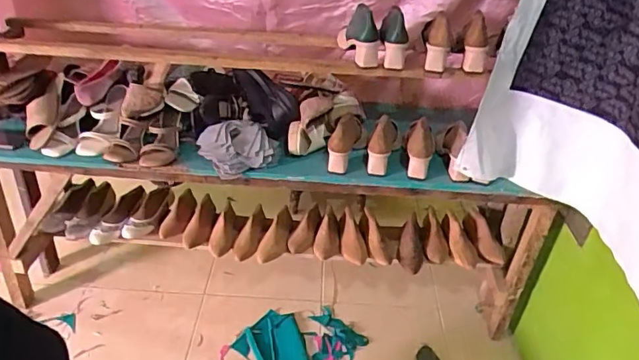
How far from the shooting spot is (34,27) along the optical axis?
1.451 meters

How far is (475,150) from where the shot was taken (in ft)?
3.986

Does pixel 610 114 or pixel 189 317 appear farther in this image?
pixel 189 317

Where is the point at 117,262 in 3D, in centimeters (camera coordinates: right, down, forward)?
(-76.4, 31.1, 189.9)

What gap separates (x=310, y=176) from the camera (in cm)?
127.8

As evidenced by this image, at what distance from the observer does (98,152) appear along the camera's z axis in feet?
4.380

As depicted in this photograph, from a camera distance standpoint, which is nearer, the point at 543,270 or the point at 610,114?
the point at 610,114

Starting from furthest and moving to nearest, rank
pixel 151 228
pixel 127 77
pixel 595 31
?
1. pixel 151 228
2. pixel 127 77
3. pixel 595 31

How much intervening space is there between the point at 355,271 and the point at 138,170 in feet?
2.968

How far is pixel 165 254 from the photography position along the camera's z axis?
1.868 meters

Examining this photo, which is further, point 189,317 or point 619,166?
point 189,317

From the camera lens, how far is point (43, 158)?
1.318 metres

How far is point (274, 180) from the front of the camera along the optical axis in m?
1.282

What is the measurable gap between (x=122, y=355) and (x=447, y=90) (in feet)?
4.419

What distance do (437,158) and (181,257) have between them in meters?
1.025

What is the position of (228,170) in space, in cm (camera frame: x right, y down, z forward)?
(-22.9, -2.3, 125.7)

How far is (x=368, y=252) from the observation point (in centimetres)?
160.7

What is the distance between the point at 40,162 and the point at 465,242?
50.29 inches

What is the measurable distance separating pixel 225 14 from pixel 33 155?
0.667 meters

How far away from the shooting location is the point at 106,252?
6.270 ft

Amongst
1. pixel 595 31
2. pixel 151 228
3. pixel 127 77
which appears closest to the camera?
pixel 595 31

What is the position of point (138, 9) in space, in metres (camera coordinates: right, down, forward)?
(-0.525, -0.493, 1.449)

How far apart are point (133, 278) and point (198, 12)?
962 mm
